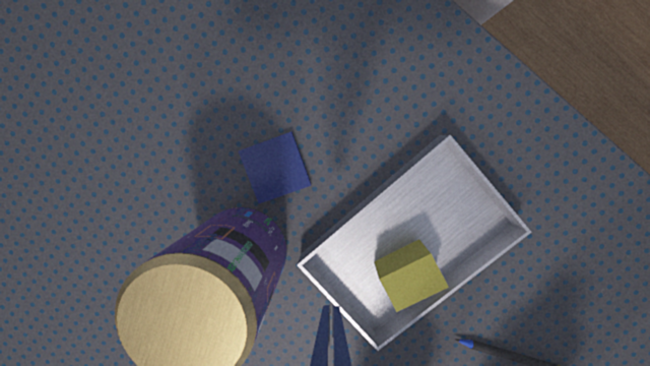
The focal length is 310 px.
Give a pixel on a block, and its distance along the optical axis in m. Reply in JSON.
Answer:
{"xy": [409, 275], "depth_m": 0.228}

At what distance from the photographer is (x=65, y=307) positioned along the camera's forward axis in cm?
28.0

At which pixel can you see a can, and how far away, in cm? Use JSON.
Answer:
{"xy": [203, 293], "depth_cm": 15.4}

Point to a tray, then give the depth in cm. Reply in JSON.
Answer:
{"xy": [405, 217], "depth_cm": 25.4}

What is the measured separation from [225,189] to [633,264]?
0.340 meters

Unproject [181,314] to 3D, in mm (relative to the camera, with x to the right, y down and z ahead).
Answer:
(-72, 66, 157)

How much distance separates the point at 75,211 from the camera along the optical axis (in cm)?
26.6

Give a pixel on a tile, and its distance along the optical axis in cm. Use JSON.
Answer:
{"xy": [274, 168], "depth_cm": 25.0}

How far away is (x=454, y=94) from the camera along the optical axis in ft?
0.793

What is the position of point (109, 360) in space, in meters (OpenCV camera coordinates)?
(-0.197, 0.162, 0.287)

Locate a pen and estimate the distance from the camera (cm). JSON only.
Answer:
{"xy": [504, 353], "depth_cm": 26.5}

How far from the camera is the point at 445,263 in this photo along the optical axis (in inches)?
10.21

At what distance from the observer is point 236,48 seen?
0.794 ft

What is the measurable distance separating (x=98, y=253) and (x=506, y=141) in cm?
35.2

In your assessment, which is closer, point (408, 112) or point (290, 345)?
point (408, 112)

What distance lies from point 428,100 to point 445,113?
0.017m

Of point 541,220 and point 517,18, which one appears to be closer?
point 541,220

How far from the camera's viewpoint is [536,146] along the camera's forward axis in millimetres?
246

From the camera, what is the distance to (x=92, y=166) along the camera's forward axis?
26.0 centimetres

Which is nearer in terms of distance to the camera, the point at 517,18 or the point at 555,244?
the point at 555,244

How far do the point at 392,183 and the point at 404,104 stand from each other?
0.210ft

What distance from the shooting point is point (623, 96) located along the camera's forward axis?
99.3cm
